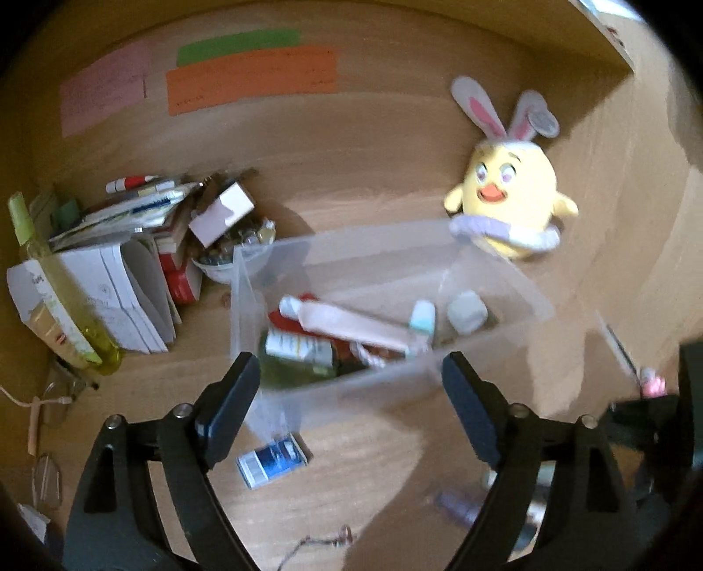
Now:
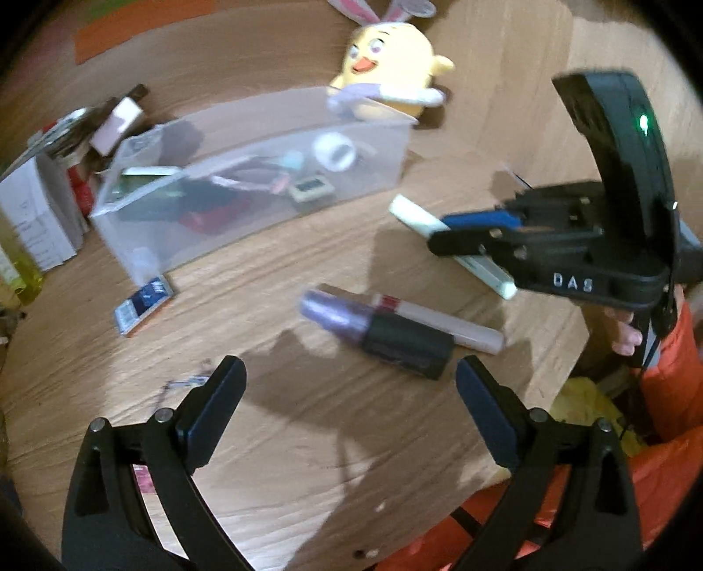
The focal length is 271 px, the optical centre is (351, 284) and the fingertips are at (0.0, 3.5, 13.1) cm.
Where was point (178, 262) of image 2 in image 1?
[309, 424]
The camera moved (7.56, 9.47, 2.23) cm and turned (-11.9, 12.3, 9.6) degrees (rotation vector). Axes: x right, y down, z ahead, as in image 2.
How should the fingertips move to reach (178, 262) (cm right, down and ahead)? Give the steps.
Same point in image 1: (309, 424)
Lens distortion: too large to triangulate
Estimated depth ≈ 17.6 cm
Right of the camera ≈ -13.3 cm
Down from the camera ≈ -1.7 cm
Offset = (right, down, depth) − fingertips = (-13.3, -1.7, 17.6) − (0.0, 3.5, 13.1) = (-13.3, -5.2, 4.5) cm
Between the fingers? no
